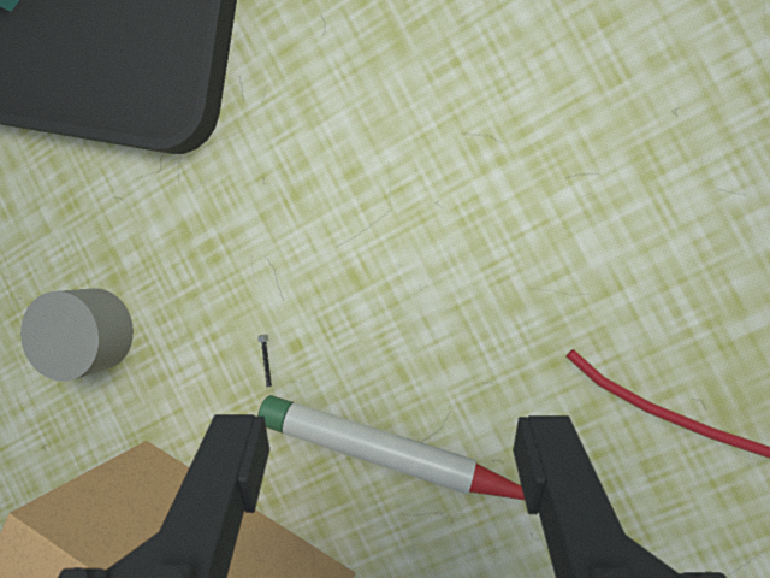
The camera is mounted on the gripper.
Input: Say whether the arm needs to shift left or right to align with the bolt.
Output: left
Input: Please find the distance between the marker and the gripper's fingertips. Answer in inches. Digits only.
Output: 4.8
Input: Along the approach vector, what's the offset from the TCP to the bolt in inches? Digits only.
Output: 4.5
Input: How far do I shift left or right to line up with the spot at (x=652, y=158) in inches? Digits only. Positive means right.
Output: 4.2
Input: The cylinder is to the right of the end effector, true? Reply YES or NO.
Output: NO
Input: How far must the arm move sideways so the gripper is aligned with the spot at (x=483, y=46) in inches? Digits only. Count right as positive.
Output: 1.5
